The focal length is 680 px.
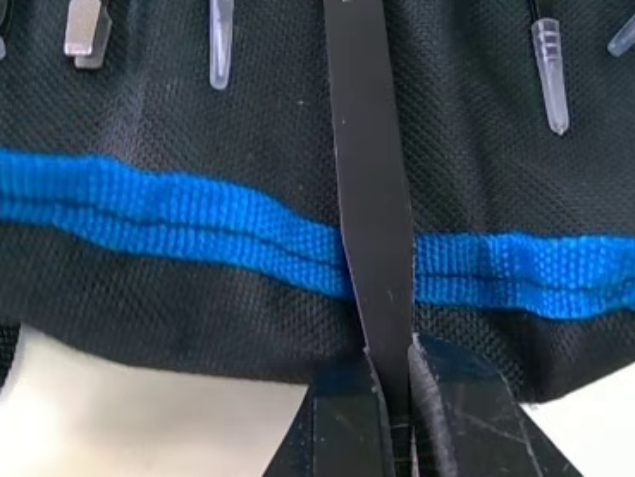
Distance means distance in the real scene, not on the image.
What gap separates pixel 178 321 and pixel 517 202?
6.3 cm

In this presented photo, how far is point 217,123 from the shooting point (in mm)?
119

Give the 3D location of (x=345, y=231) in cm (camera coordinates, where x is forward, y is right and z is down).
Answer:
(10.8, 0.4, -0.1)

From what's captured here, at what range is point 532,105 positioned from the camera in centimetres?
13.5

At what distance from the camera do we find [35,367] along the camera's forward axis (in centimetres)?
10.8

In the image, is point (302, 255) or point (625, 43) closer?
point (302, 255)

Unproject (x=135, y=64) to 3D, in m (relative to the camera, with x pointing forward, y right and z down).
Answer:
(0.122, -0.032, -0.030)

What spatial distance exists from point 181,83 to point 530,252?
0.067m

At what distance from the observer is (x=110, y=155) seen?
0.370 ft

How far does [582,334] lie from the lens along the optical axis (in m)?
0.112

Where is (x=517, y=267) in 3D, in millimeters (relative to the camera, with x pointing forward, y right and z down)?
(113, 33, 5)

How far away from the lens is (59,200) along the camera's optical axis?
0.103 metres

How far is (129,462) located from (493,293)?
0.067 meters

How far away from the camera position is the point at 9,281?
10.4cm

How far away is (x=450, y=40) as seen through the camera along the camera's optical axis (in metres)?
0.131

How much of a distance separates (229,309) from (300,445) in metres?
0.040

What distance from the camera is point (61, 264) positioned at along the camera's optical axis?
0.345 feet

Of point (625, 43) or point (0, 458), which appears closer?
point (0, 458)

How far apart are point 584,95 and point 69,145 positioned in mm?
99

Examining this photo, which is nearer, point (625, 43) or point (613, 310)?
point (613, 310)

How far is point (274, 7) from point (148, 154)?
0.134 ft
